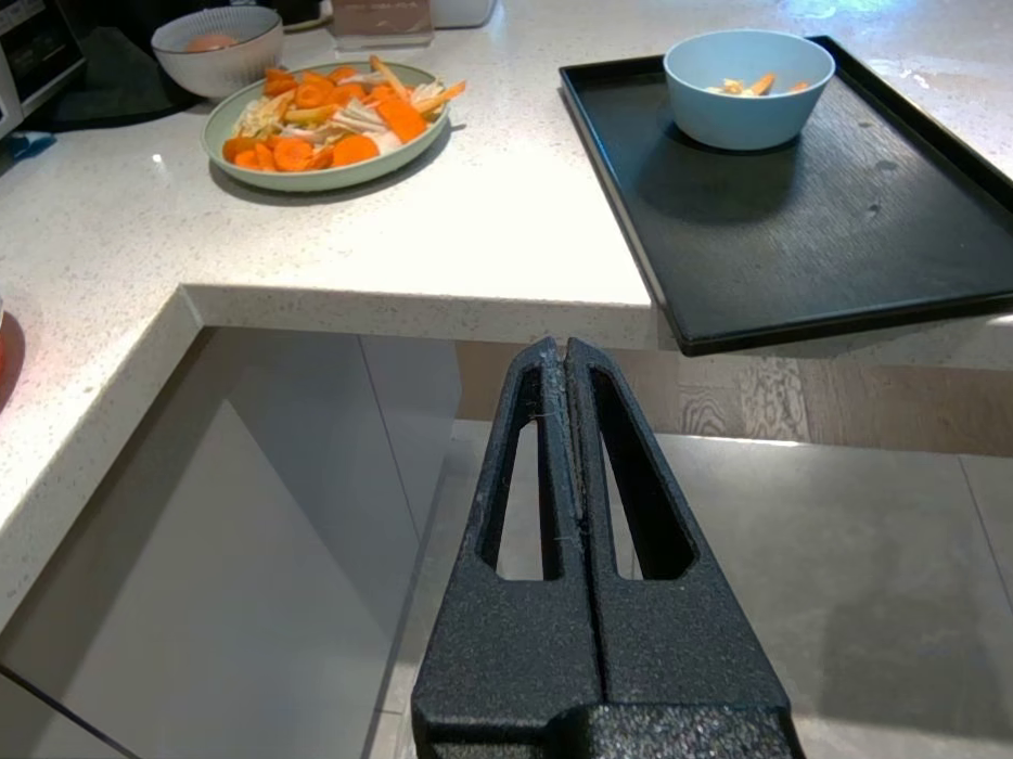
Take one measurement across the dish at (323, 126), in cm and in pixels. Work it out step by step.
Physical size: about 19.1 cm
Opposite edges: (202, 141), (448, 111)
Size in pixels = sqrt((448 - 202)^2 + (141 - 111)^2) = 248 px
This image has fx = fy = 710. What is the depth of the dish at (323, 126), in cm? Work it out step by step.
Depth = focal length * physical size / size in pixels = 710 * 19.1 / 248 = 54.7 cm
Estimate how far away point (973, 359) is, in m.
0.41
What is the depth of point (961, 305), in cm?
38.0
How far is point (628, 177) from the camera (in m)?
0.51
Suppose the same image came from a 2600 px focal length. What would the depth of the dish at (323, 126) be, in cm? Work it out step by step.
Depth = focal length * physical size / size in pixels = 2600 * 19.1 / 248 = 200.2 cm
